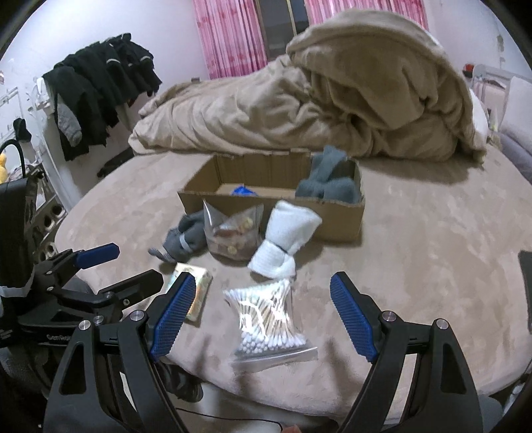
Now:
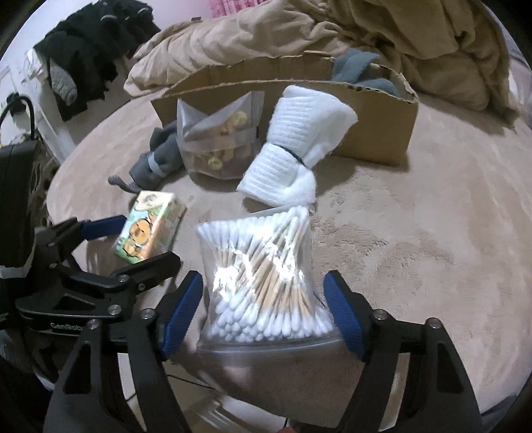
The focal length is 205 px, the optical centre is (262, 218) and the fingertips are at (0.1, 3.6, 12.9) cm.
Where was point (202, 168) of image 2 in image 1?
[223, 252]
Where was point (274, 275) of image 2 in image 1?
[272, 316]
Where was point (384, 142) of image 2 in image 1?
[341, 231]
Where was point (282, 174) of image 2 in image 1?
[275, 260]
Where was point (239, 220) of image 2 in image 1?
[250, 287]
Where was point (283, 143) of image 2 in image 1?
[275, 242]
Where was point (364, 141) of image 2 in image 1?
[328, 230]
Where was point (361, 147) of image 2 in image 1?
[327, 234]
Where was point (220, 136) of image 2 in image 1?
[236, 234]
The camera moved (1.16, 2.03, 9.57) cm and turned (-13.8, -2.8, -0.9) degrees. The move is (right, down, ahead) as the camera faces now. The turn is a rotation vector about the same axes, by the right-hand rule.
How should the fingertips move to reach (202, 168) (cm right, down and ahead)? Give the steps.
Match in image 1: (223, 252)
Lens distortion: too large to triangulate
Estimated depth ≈ 15.2 cm
Right of the camera ≈ -4.7 cm
Down from the camera ≈ -3.8 cm
From the fingertips = (right, down, depth) - fingertips = (-4.7, -3.8, 15.2) - (0.1, 3.6, 12.9) = (-4.8, -7.4, 2.3) cm
Between the fingers? no
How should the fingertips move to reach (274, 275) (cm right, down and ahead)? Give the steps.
Match in image 1: (272, 316)
Lens distortion: too large to triangulate
Estimated depth ≈ 9.8 cm
Right of the camera = (x - centre x) · depth / focal length = (274 - 262) · 9.8 / 205 = 0.6 cm
Down from the camera = (y - centre y) · depth / focal length = (275 - 218) · 9.8 / 205 = 2.7 cm
From the fingertips = (right, down, depth) - fingertips = (0.6, 2.7, 9.8) - (0.1, 3.6, 12.9) = (0.5, -0.9, -3.1) cm
Between the fingers? maybe
